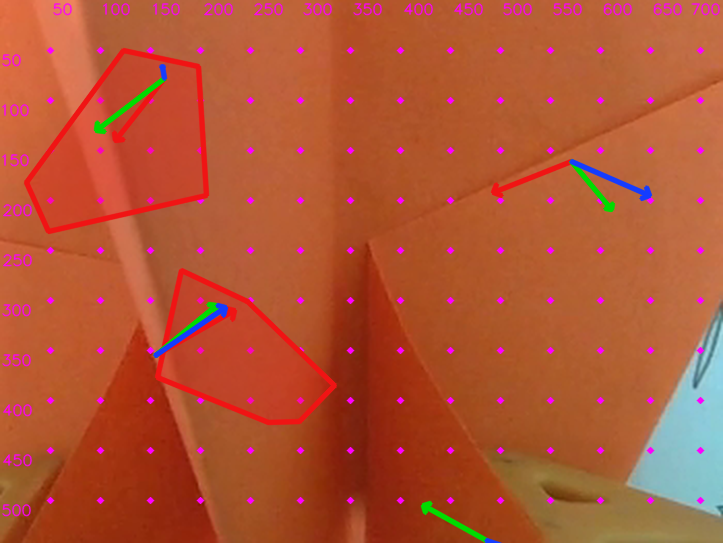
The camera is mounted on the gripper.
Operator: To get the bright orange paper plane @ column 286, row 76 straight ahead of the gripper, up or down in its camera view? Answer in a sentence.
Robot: For pointing at the bright orange paper plane @ column 286, row 76, the required shift in the wrist image is up.
